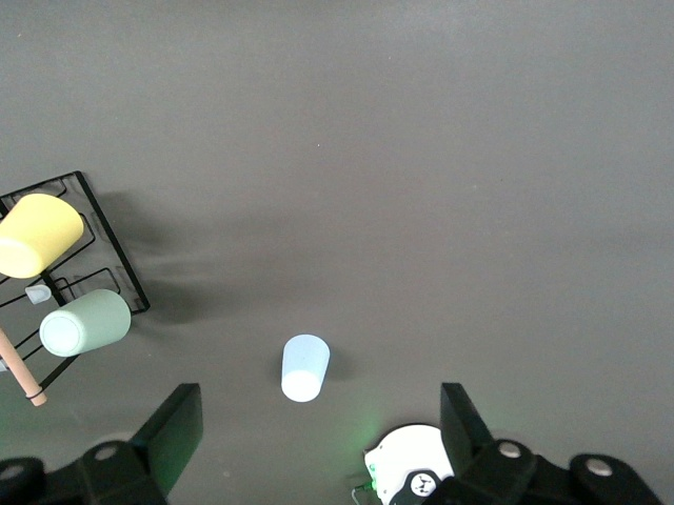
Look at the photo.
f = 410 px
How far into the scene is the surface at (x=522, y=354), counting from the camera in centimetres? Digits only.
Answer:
67.2
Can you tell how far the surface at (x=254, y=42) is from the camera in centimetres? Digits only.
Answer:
49.7
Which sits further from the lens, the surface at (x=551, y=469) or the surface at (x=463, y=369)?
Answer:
surface at (x=463, y=369)
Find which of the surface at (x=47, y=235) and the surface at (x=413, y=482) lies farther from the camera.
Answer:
surface at (x=413, y=482)
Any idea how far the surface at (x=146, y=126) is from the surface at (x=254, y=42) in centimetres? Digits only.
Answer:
18.1
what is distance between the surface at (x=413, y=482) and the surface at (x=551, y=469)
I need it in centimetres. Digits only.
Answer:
61.4
